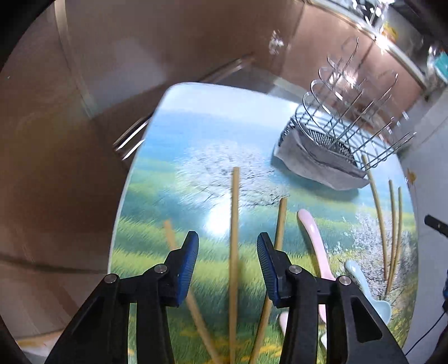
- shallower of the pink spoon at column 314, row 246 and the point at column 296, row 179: The pink spoon at column 314, row 246
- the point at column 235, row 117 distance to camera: 231 mm
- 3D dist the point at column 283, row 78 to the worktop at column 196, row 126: 1172 mm
